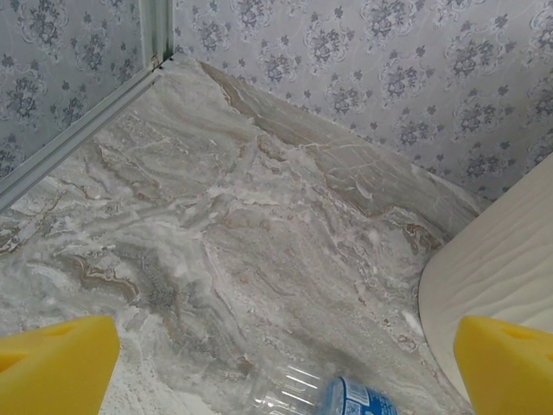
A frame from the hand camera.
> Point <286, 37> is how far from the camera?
48.1 centimeters
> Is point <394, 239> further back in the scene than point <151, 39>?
nope
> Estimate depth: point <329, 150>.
49.9 centimeters
